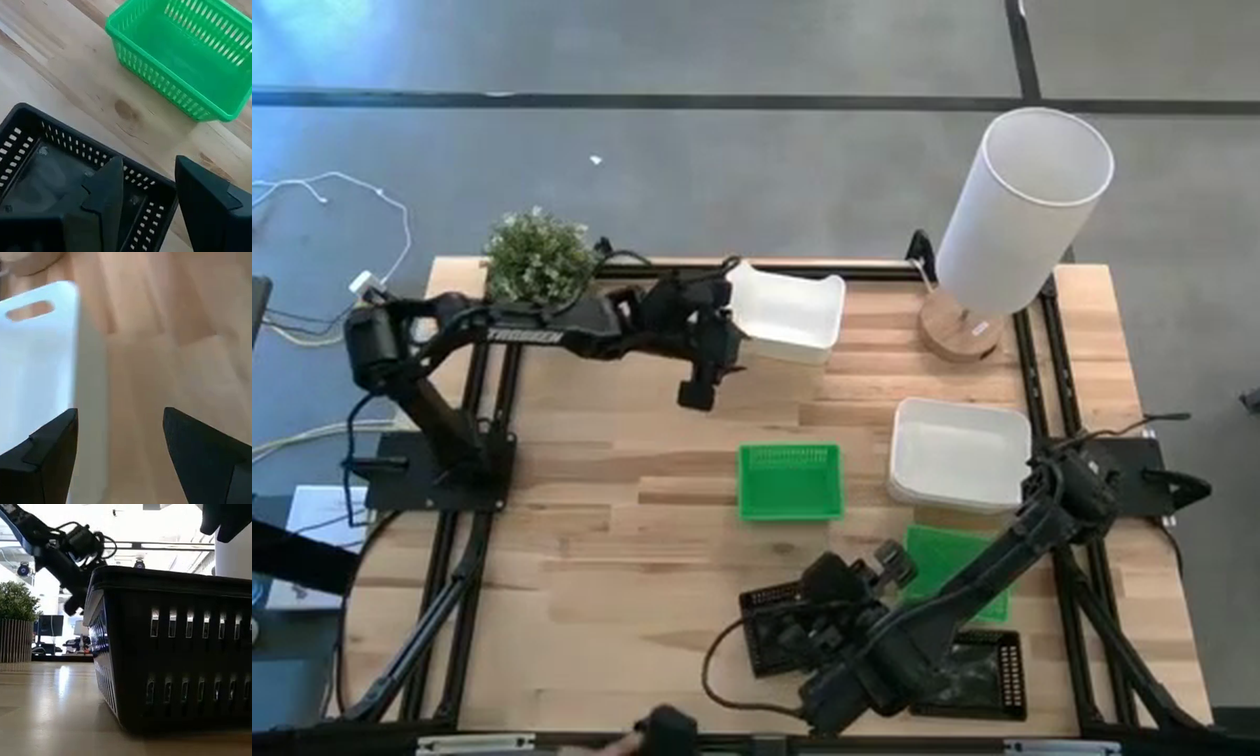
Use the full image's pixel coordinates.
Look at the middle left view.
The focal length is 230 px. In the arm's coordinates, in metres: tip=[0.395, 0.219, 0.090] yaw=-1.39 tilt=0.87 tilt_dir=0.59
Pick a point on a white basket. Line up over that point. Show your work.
White basket: at (17, 371)
Going straight down, the gripper lands at: (166, 446)
Offset right in the picture ≈ -0.177 m
Offset up in the picture ≈ 0.104 m
Picture right, in the arm's axes = (cos(yaw), sin(yaw)) = (cos(-1.39), sin(-1.39)) = (0.180, -0.984)
Picture up, in the arm's axes = (-sin(yaw), cos(yaw)) = (0.984, 0.180)
Move = offset right × picture right + offset up × picture up = -0.177 × (0.180, -0.984) + 0.104 × (0.984, 0.180) = (0.070, 0.193) m
Target = tip + move = (0.395, 0.219) + (0.070, 0.193) = (0.465, 0.412) m
Length of the move = √(0.070² + 0.193²) = 0.205 m
Already lined up (within 0.02 m)? 0.205 ≥ 0.02, so no
